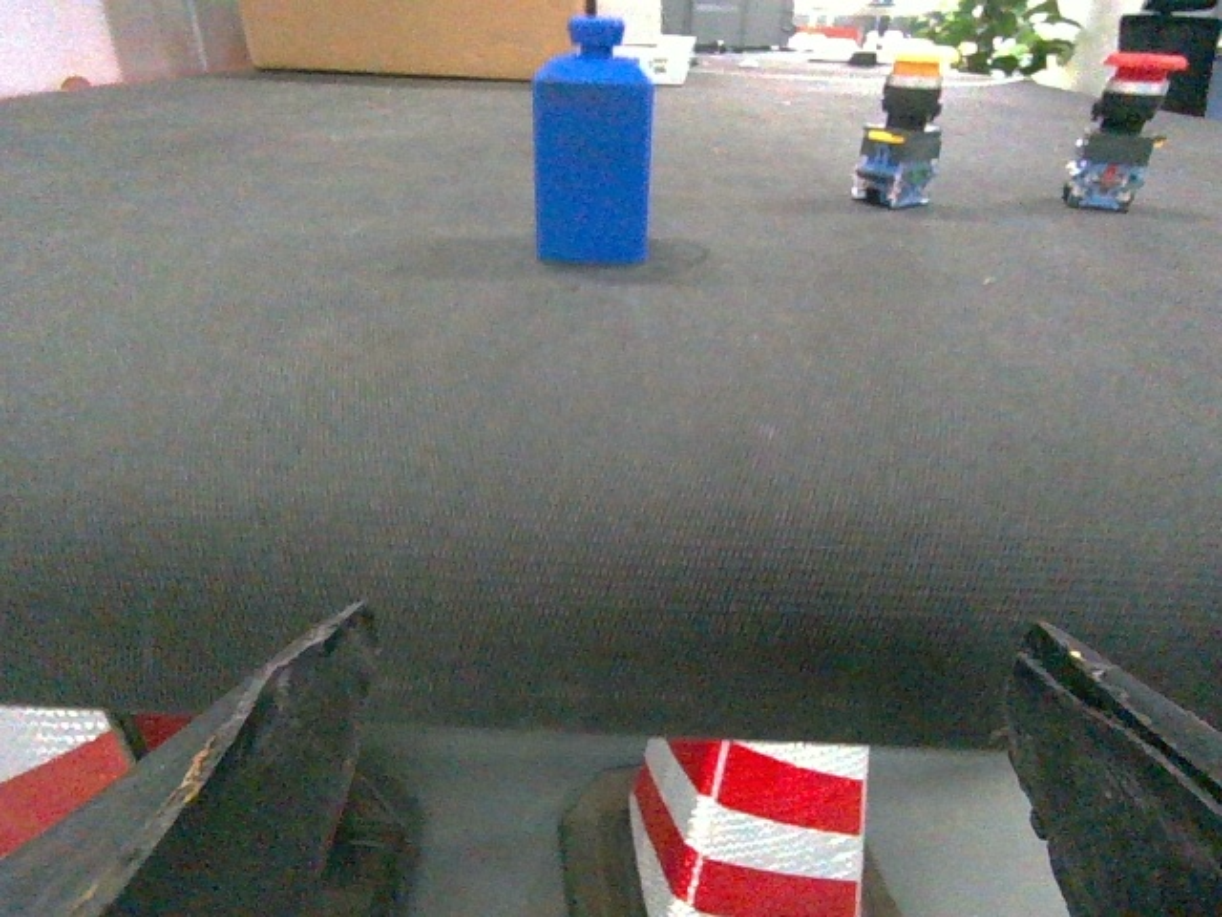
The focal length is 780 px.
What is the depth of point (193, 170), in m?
0.487
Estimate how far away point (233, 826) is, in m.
0.071
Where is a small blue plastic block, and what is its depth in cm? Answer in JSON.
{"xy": [592, 94], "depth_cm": 28.9}
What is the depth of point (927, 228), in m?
0.422
